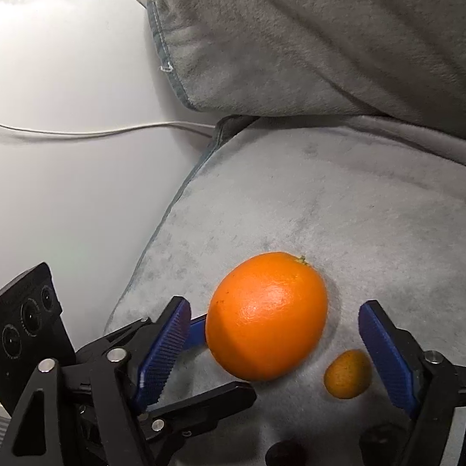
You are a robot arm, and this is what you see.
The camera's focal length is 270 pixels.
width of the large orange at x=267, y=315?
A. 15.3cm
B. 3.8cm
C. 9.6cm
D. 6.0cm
D. 6.0cm
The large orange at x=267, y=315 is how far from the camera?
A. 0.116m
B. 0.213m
A. 0.116m
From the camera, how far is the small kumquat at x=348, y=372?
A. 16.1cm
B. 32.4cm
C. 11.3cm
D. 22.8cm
C. 11.3cm
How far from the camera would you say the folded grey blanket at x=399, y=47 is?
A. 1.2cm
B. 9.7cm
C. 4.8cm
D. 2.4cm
B. 9.7cm
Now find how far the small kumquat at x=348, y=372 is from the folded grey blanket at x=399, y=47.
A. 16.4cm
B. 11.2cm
A. 16.4cm
